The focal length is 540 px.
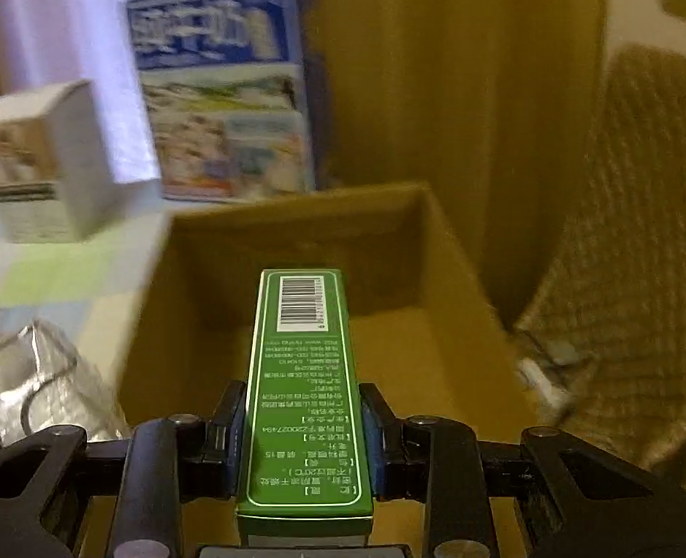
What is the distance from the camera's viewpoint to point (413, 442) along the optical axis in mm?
100

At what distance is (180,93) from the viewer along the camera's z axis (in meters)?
0.606

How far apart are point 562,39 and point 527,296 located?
0.502 m

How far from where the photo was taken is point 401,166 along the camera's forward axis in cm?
82.9

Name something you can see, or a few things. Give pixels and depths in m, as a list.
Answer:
- milk carton case [223,103]: 0.602 m
- narrow green side panel [303,396]: 0.120 m

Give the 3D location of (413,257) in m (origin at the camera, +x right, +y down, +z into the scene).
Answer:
(0.060, -0.019, 0.466)

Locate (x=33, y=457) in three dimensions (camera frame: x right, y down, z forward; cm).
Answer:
(-5.1, 3.0, 7.7)

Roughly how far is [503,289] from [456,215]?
20.9 cm

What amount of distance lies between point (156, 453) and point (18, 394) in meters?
0.110

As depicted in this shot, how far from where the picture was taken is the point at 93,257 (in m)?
0.611

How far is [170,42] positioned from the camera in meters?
0.567

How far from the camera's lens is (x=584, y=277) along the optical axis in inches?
31.77

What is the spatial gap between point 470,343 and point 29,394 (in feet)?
0.864

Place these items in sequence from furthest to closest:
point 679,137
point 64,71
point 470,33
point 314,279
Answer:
1. point 64,71
2. point 470,33
3. point 679,137
4. point 314,279

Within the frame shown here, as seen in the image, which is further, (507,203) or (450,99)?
(507,203)

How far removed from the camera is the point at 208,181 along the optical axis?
0.675 m

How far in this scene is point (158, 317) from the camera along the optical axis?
358mm

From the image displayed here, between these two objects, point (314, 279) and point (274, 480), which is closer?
point (274, 480)
